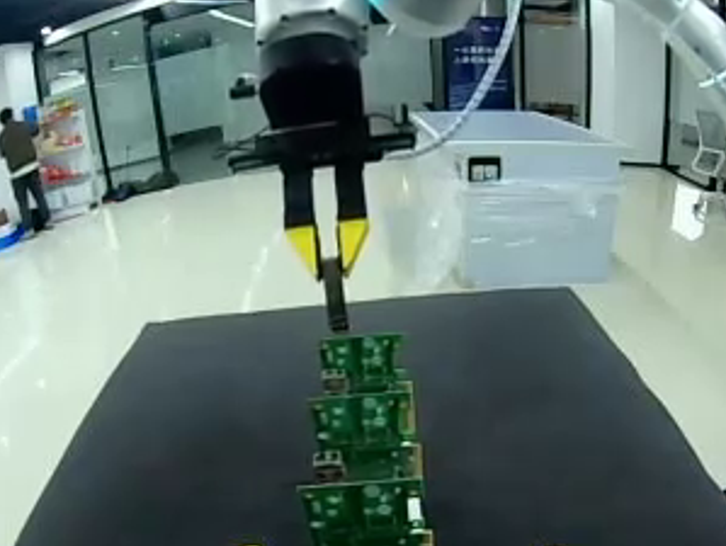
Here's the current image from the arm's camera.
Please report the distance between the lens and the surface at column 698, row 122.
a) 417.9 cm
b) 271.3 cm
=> a
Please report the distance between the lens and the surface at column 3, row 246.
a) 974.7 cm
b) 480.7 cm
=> b
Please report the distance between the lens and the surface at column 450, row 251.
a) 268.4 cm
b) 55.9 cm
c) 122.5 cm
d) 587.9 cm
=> a
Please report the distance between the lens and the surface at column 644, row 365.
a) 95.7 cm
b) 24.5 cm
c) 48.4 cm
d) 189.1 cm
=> d
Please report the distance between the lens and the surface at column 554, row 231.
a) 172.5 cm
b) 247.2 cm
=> b
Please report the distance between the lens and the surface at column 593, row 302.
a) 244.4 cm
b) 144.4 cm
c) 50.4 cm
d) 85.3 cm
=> a
